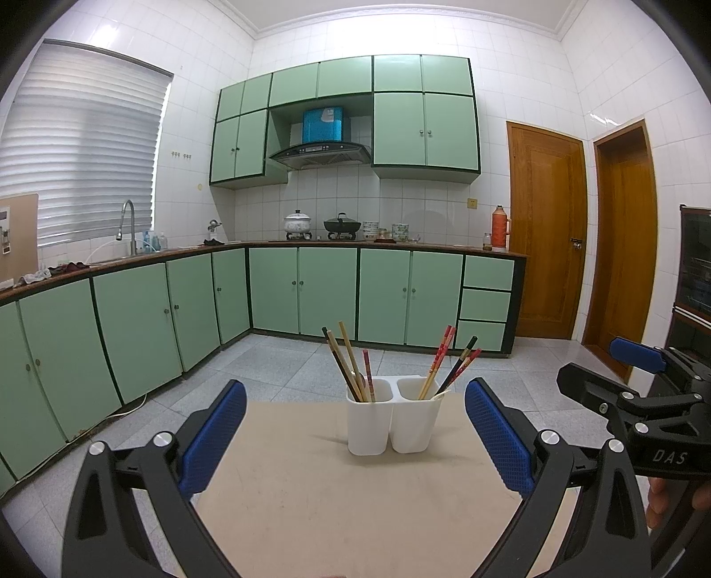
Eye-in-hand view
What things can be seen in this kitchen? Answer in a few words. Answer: Cabinets, range hood, pots, chopsticks, doors, table
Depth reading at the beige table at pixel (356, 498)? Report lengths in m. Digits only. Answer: 0.32
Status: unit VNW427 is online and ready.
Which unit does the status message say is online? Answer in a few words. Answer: Unit VNW427
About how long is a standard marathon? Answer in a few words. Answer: About 42.2 kilometres
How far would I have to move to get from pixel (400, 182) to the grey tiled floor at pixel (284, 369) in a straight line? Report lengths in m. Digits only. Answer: 1.77
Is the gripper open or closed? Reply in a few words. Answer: It is open
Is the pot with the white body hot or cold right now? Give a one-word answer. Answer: Unknown
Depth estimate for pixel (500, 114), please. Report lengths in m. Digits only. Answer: 1.78
